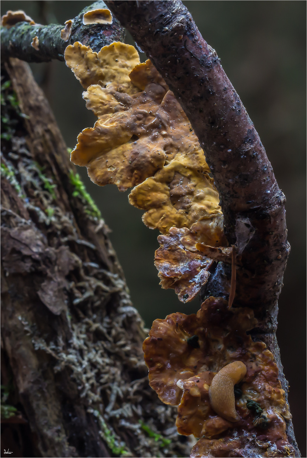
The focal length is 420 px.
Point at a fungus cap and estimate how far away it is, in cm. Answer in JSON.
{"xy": [212, 353], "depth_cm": 15.8}
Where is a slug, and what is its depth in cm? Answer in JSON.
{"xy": [226, 390], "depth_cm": 14.2}
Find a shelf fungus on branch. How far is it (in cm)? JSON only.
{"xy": [149, 159], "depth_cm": 16.3}
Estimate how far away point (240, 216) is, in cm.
14.5
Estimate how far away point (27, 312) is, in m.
0.244
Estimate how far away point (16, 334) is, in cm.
24.0
